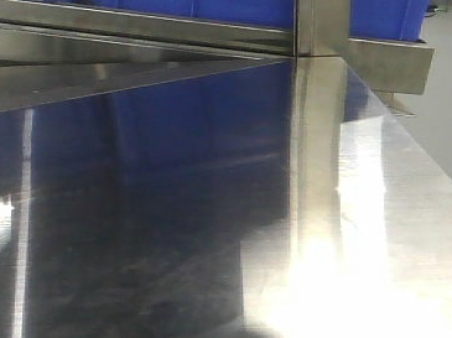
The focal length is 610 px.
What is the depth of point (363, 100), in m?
0.92
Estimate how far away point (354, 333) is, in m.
0.29
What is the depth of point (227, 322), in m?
0.30
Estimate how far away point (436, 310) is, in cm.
30.2
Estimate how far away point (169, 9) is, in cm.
82.8
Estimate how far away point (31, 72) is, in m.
0.76
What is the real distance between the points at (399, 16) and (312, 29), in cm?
16.0
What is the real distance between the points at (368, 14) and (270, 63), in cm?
15.5
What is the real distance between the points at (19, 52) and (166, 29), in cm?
18.7
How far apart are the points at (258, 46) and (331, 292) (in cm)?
55.0
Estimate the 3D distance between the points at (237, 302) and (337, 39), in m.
0.52
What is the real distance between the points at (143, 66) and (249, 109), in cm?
18.2
